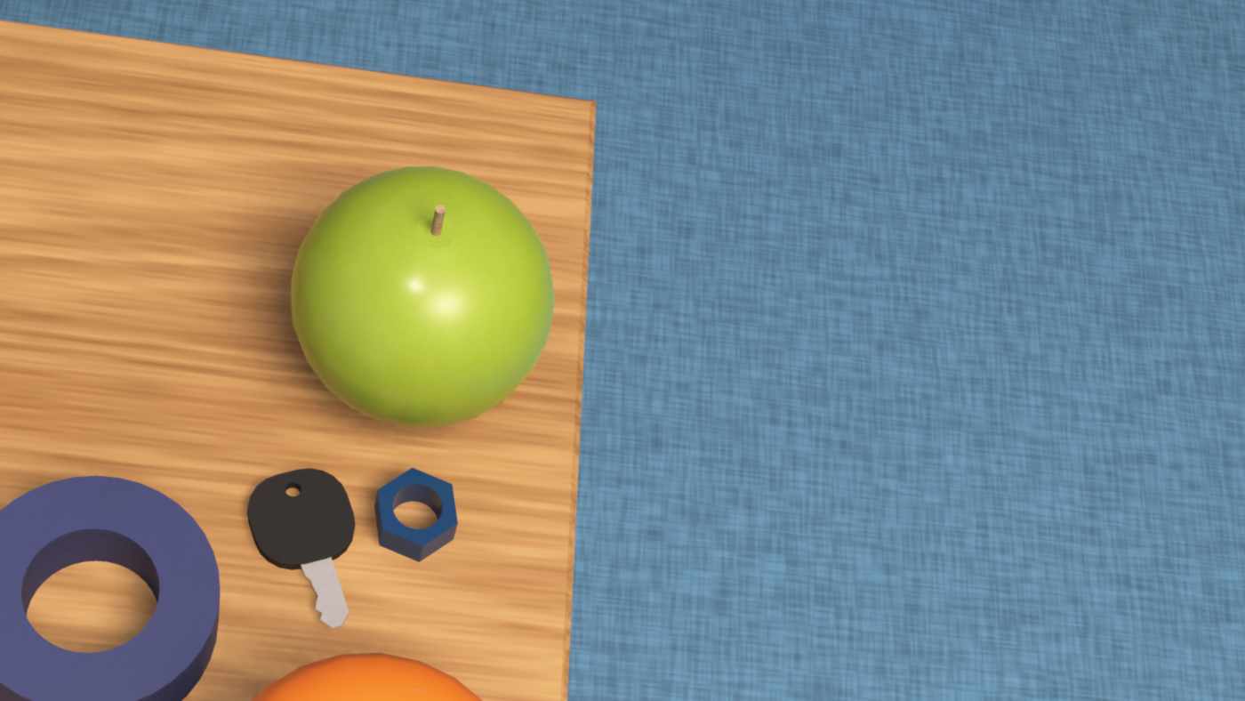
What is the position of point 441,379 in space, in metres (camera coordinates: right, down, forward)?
(-0.044, 0.007, 0.535)

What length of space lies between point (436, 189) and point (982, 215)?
4.161ft

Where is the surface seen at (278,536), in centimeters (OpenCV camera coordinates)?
(-8.7, 4.7, 55.0)

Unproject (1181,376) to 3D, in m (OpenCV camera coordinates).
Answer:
(0.441, 0.021, 1.719)

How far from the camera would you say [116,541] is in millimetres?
531

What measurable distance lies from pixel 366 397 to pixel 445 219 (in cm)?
4.9

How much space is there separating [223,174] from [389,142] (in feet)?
0.157

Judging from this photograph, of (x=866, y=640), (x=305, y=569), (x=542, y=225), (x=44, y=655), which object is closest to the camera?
(x=44, y=655)

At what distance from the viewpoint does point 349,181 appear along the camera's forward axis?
0.611 m

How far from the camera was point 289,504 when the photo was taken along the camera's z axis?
55.5 cm

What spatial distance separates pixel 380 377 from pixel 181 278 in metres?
0.082

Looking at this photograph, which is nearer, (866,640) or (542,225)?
(542,225)

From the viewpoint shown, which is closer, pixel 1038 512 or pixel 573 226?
pixel 573 226

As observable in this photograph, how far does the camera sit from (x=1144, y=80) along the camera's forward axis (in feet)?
6.124

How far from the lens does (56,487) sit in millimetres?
529

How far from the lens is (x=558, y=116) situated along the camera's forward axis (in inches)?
25.01

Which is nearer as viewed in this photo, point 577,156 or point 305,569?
point 305,569

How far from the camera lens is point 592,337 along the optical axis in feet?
5.378

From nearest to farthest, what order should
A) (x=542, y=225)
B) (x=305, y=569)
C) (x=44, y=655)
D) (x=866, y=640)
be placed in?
(x=44, y=655)
(x=305, y=569)
(x=542, y=225)
(x=866, y=640)

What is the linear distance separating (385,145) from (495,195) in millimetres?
79

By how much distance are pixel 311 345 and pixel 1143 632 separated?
1170mm

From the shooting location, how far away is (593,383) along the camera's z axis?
5.313 feet

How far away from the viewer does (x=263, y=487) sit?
21.90 inches
